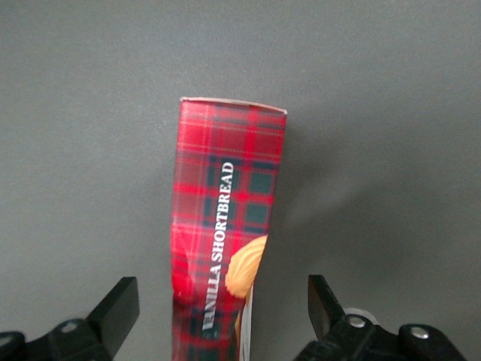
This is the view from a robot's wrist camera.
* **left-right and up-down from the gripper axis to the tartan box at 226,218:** 0.6 cm to the right / 4.6 cm up
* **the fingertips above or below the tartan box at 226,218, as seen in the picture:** below
